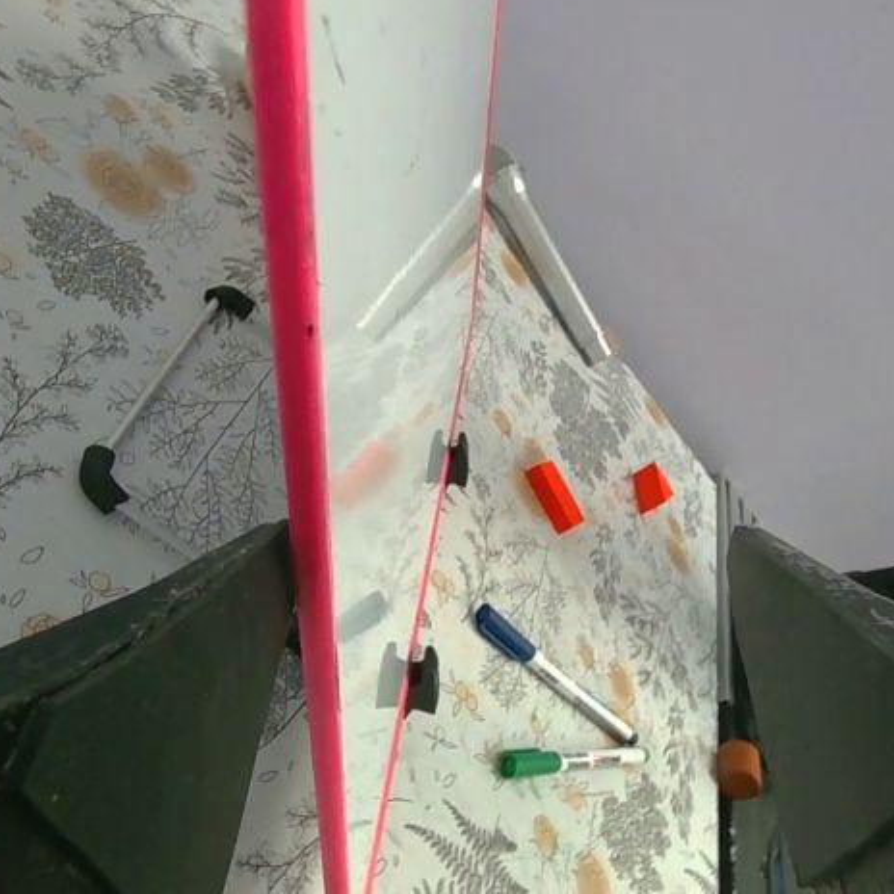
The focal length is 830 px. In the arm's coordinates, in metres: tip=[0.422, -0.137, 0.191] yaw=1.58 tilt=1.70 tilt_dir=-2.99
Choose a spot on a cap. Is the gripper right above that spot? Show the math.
Cap: at (525, 763)
Spot straight below the gripper: (353, 640)
Offset right in the image ≈ 0.205 m
Offset up in the image ≈ 0.112 m (as if seen from straight overhead; perspective puts the point's pixel below the landing spot)
Image right, in the arm's axes = (cos(yaw), sin(yaw)) = (cos(1.58), sin(1.58)) = (-0.009, 1.000)
Image up, in the arm's axes = (-sin(yaw), cos(yaw)) = (-1.000, -0.009)
Move = offset right × image right + offset up × image up = 0.205 × (-0.009, 1.000) + 0.112 × (-1.000, -0.009) = (-0.114, 0.204) m
Target = tip + move = (0.422, -0.137) + (-0.114, 0.204) = (0.308, 0.067) m
Length of the move = √((-0.114)² + 0.204²) = 0.234 m
Lined up (within 0.02 m)? 0.234 ≥ 0.02, so no
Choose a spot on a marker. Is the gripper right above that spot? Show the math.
Marker: at (496, 629)
Spot straight below the gripper: (353, 640)
Offset right in the image ≈ 0.181 m
Offset up in the image ≈ 0.180 m
Image right, in the arm's axes = (cos(yaw), sin(yaw)) = (cos(1.58), sin(1.58)) = (-0.009, 1.000)
Image up, in the arm's axes = (-sin(yaw), cos(yaw)) = (-1.000, -0.009)
Move = offset right × image right + offset up × image up = 0.181 × (-0.009, 1.000) + 0.180 × (-1.000, -0.009) = (-0.182, 0.179) m
Target = tip + move = (0.422, -0.137) + (-0.182, 0.179) = (0.240, 0.042) m
Length of the move = √((-0.182)² + 0.179²) = 0.255 m
Lined up (within 0.02 m)? 0.255 ≥ 0.02, so no
